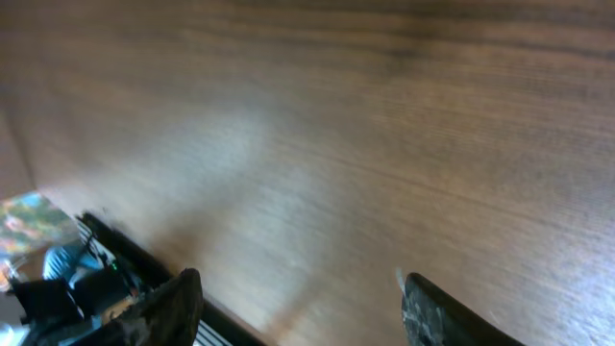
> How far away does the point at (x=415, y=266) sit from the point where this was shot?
195 mm
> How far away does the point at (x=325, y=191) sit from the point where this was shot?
219 mm
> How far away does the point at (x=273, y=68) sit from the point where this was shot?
211 mm
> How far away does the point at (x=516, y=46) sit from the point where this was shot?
129 mm
